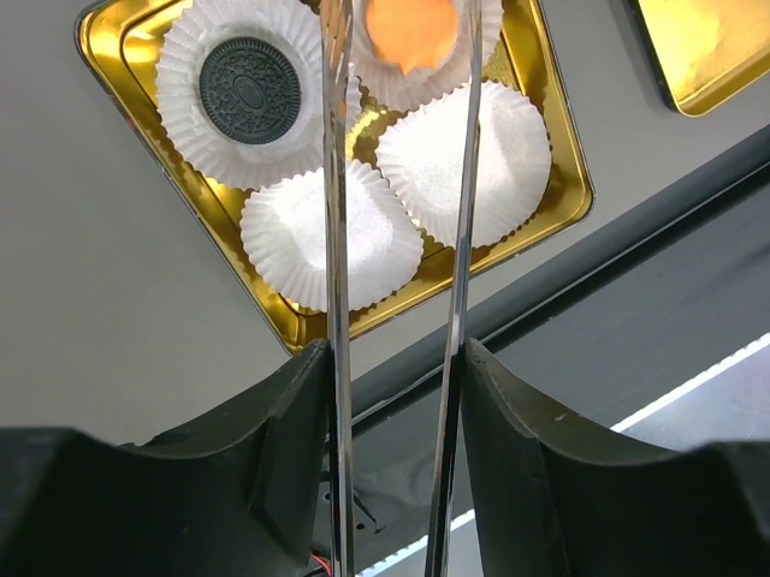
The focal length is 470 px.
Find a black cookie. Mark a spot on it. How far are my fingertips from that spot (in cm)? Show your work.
Where the fingertips would meet: pixel (394, 349), depth ~ 14.9 cm
Black cookie: pixel (249, 89), depth ~ 21.6 cm
Forward = object depth - fingertip depth = 21.6 - 14.9 = 6.7 cm
Right of the fingertips ~ -6.6 cm
Down from the fingertips ~ -11.2 cm
Distance = sqrt(forward**2 + right**2 + down**2) = sqrt(6.7**2 + (-6.6)**2 + (-11.2)**2) = 14.6 cm
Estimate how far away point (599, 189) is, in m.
0.29
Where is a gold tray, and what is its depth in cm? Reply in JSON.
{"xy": [122, 33], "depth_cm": 20.2}
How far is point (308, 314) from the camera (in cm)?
25.7
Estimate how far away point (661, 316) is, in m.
0.33
